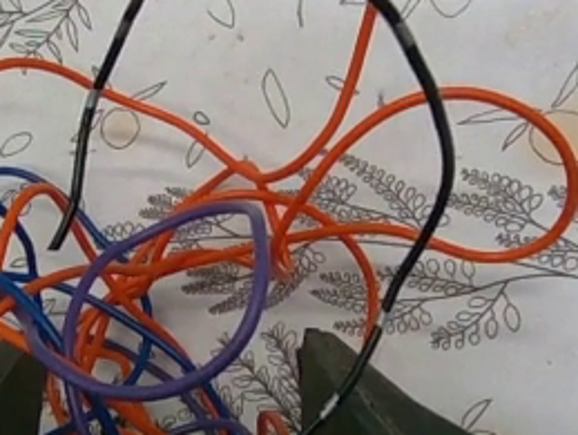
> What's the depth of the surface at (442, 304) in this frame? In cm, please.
Roughly 16.8 centimeters from the viewpoint.
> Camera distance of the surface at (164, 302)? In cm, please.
The camera is 18.0 centimeters from the surface at (164, 302).
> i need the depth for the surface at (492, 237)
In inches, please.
Close to 6.6 inches.
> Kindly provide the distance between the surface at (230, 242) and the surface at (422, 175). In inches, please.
About 1.6 inches apart.
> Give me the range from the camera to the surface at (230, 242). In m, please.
Its depth is about 0.179 meters.
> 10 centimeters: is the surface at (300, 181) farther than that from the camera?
yes
